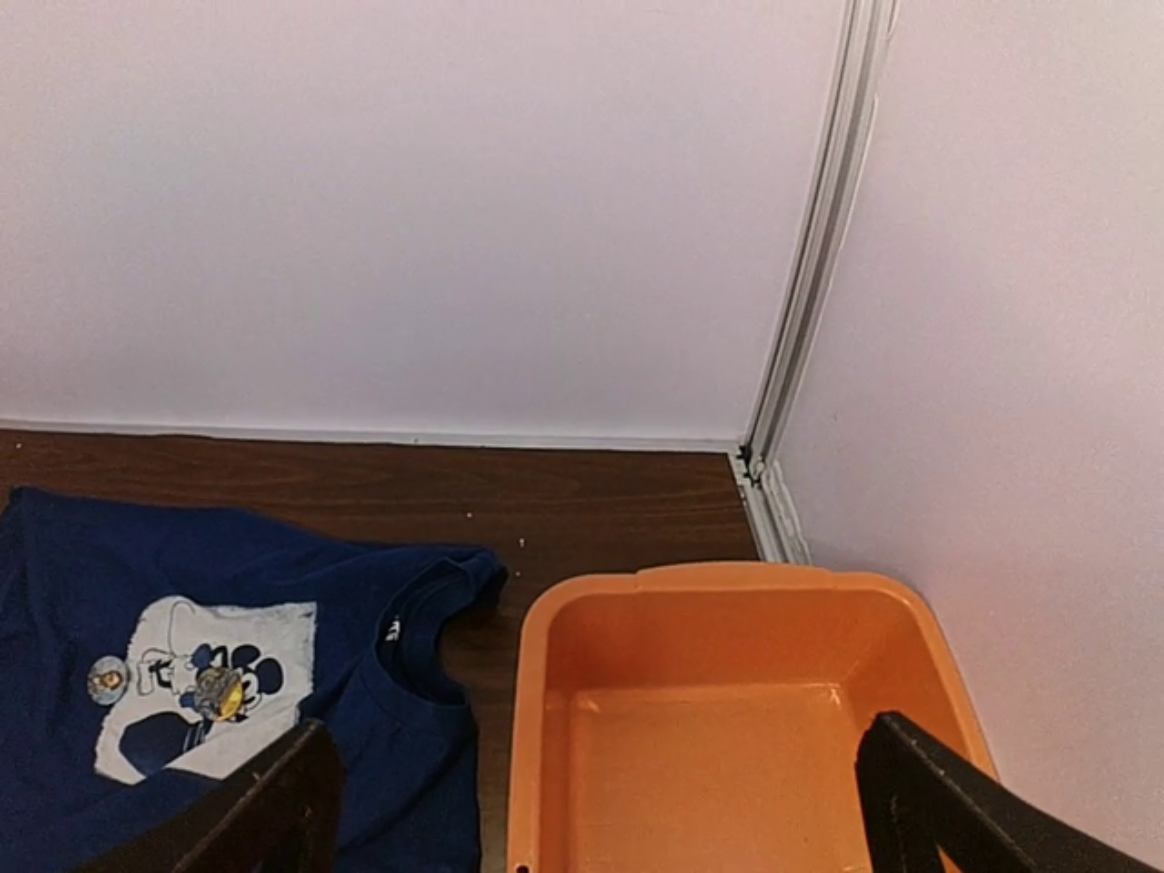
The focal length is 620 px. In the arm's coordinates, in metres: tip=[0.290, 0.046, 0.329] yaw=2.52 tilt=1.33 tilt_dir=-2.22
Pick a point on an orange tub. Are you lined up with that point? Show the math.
Orange tub: pixel (701, 699)
Going straight down, the gripper lands: below the picture
Gap right in the picture ≈ 0.100 m
Gap up in the picture ≈ 0.177 m
Picture right, in the arm's axes = (cos(yaw), sin(yaw)) = (cos(2.52), sin(2.52)) = (-0.813, 0.582)
Picture up, in the arm's axes = (-sin(yaw), cos(yaw)) = (-0.582, -0.813)
Move = gap right × picture right + gap up × picture up = 0.100 × (-0.813, 0.582) + 0.177 × (-0.582, -0.813) = (-0.184, -0.086) m
Goal = tip + move = (0.290, 0.046) + (-0.184, -0.086) = (0.106, -0.040) m
Length of the move = √((-0.184)² + (-0.086)²) = 0.203 m
Lined up (within 0.02 m)? 0.203 ≥ 0.02, so no
